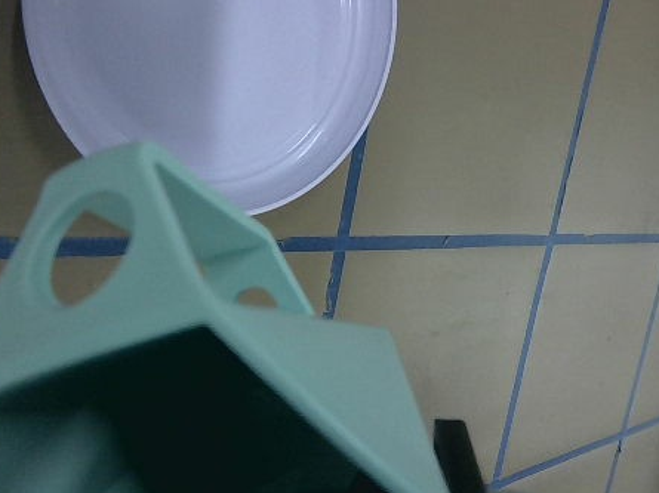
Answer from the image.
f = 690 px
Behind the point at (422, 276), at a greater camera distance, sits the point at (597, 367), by 22.1 centimeters.
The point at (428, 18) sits 43.4 centimeters from the camera.
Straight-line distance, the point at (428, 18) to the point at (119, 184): 34.5 centimeters.
